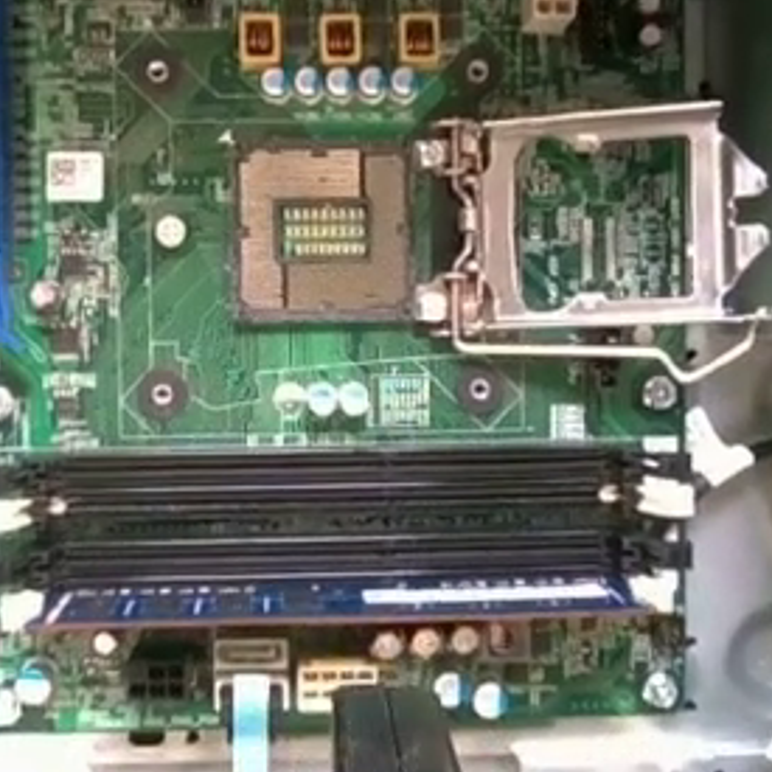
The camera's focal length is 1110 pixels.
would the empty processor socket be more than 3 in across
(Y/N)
N
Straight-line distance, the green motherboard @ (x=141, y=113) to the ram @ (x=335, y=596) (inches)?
about 4.7 in
